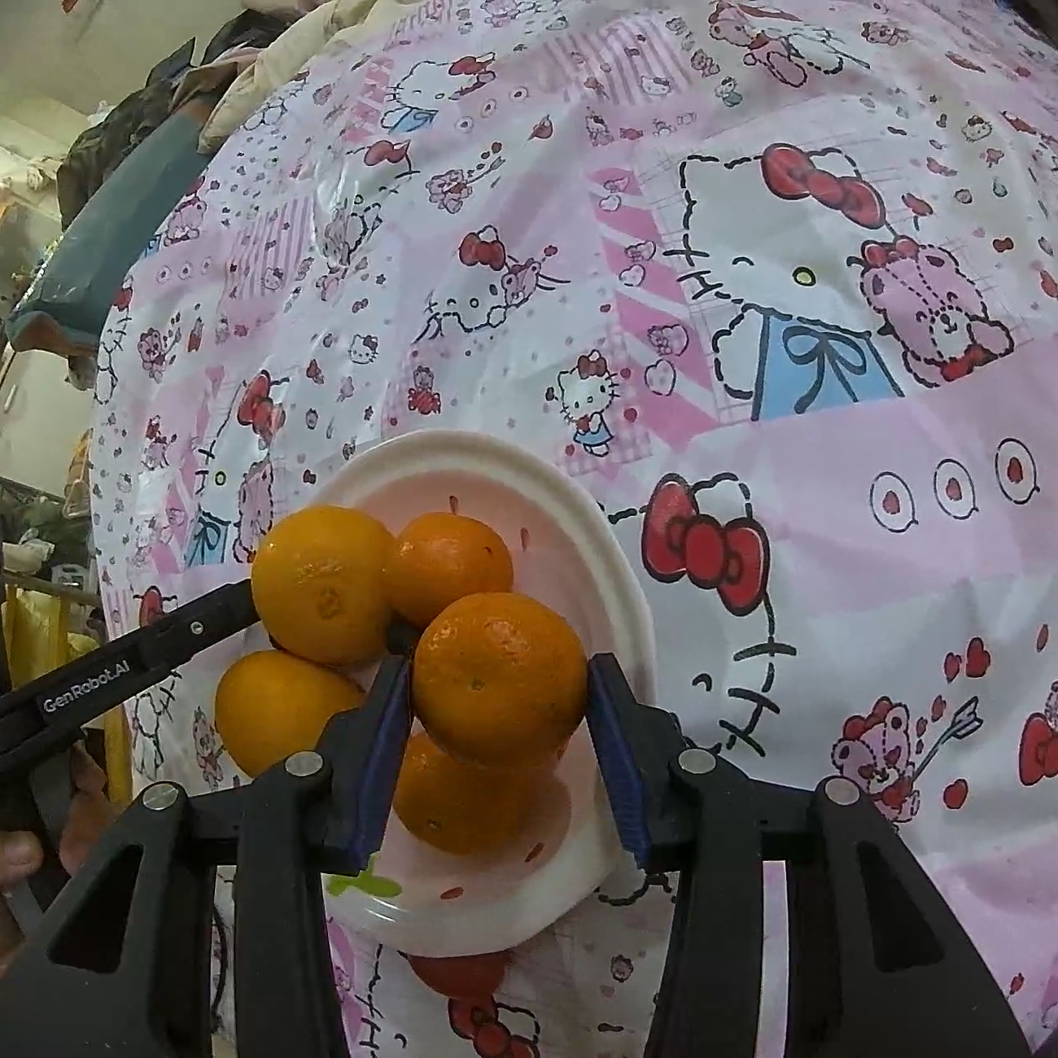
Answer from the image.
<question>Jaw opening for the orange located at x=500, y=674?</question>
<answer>approx. 38 mm</answer>
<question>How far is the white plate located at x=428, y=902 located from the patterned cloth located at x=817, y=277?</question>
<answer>approx. 261 mm</answer>
